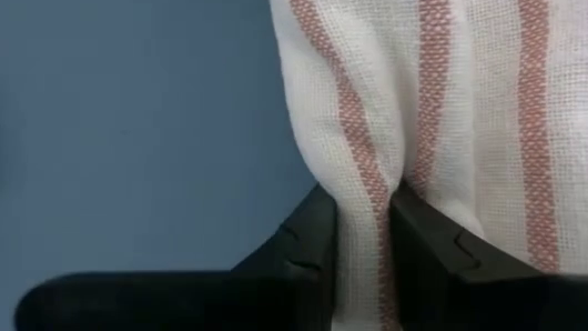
**lateral delta fingertips to the cloth at [482, 44]
A rough figure will do. Write numbers in words.**
three centimetres to the right

